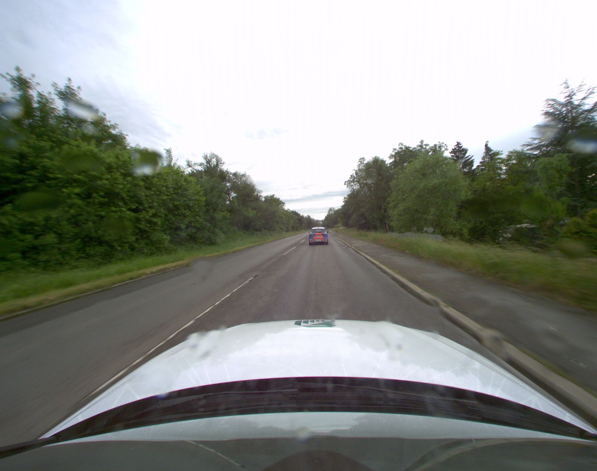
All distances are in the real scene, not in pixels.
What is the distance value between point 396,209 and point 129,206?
683 inches

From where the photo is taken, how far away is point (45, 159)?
12653 mm

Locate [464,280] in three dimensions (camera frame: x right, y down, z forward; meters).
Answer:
(4.12, 1.09, 6.01)

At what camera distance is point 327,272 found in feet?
26.9

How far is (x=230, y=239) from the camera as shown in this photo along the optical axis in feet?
88.4

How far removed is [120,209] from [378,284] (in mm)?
13576

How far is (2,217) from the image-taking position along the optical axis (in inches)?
362

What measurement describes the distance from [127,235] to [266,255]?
7756mm

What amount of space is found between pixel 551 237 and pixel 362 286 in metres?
18.7

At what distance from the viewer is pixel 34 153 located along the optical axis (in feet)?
40.9

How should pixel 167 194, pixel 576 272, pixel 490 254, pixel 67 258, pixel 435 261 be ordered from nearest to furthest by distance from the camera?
pixel 576 272
pixel 490 254
pixel 435 261
pixel 67 258
pixel 167 194

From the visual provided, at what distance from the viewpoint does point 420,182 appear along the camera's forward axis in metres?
15.8

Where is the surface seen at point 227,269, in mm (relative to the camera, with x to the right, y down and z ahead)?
(-2805, 1311, 10131)

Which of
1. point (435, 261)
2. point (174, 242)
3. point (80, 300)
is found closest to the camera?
point (80, 300)

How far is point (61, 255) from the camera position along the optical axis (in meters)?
10.7

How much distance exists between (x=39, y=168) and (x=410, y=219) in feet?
68.1

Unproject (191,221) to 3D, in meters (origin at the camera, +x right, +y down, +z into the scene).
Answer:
(-8.47, -1.12, 20.37)

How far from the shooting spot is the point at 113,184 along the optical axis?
41.2ft

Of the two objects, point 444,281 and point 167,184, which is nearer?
point 444,281

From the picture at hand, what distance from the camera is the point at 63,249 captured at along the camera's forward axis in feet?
36.5

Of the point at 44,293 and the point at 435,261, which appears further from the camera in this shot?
the point at 435,261

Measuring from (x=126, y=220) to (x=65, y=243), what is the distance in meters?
3.21

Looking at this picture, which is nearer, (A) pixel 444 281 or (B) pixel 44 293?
(A) pixel 444 281
